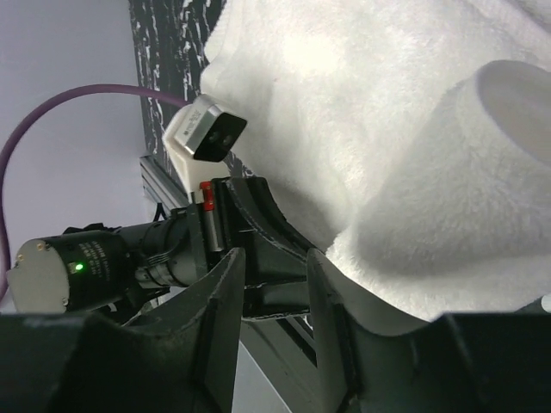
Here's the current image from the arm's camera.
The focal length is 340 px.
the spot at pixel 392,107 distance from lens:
7.1 inches
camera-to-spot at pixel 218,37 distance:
11.7 inches
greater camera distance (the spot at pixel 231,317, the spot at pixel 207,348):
The spot at pixel 231,317
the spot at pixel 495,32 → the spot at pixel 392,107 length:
2.1 inches
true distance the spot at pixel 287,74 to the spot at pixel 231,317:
7.4 inches
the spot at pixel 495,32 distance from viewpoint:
5.6 inches
